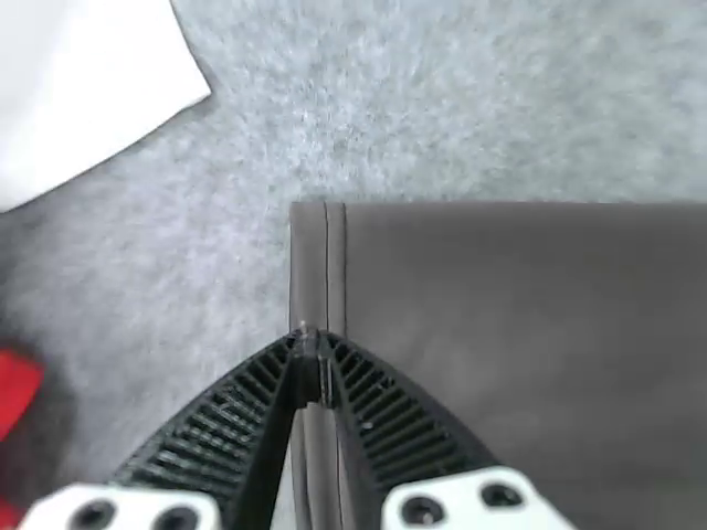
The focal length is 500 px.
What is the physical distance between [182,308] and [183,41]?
0.096 m

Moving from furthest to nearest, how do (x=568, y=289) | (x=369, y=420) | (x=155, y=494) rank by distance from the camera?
(x=568, y=289) > (x=369, y=420) > (x=155, y=494)

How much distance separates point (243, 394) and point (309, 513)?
108 mm

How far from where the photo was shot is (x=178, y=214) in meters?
0.183

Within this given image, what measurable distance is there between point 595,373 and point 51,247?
7.94 inches

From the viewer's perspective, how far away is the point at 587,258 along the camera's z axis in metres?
0.177

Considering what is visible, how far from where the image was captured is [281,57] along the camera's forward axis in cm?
18.0

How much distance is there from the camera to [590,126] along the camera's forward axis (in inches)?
7.17

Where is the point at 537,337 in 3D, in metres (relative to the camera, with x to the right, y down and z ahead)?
(0.069, 0.027, 0.179)

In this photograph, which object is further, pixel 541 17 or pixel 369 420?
pixel 541 17

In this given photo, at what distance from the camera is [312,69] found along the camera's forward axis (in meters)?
0.180

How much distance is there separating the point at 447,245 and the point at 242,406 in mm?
104

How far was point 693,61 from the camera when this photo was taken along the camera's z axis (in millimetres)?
181

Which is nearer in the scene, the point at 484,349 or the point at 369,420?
the point at 369,420

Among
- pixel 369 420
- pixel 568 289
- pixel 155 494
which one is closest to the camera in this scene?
pixel 155 494

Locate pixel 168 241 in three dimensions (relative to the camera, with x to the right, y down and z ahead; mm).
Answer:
(-63, -7, 184)

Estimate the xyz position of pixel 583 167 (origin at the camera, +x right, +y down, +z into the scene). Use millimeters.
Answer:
(88, -34, 183)

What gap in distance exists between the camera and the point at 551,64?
181 mm

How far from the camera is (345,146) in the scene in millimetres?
182

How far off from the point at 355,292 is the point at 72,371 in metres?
0.109

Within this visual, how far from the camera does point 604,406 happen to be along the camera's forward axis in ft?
0.596
